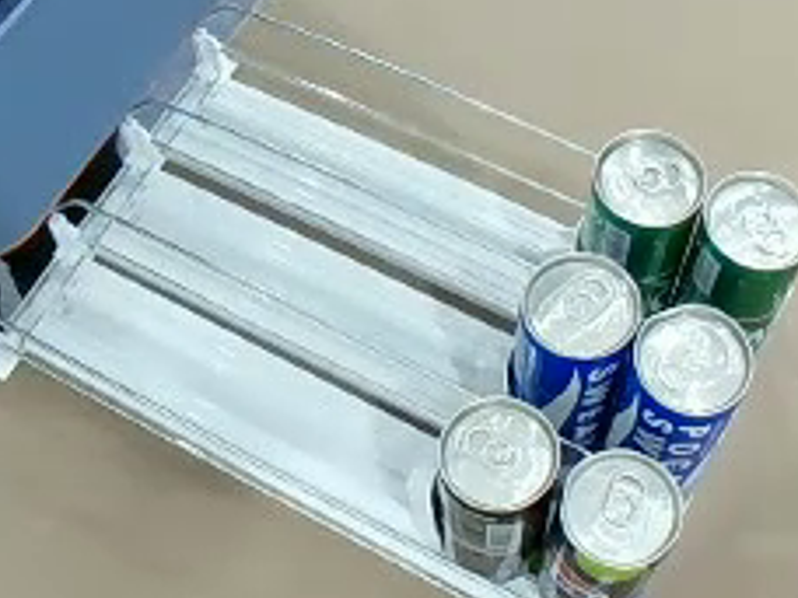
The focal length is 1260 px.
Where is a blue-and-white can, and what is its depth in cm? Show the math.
Location: (582, 299)
Opposite edges: (518, 331), (626, 361)
Size in pixels = √((626 − 518)² + (361 − 331)²) = 112 px
Physical size ≈ 4.7 cm
Depth = focal length × physical size ÷ size in pixels = 1260 × 4.7 ÷ 112 = 52.9 cm
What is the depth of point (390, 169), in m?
0.72
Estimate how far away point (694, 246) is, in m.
0.57
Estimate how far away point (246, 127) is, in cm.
74.2
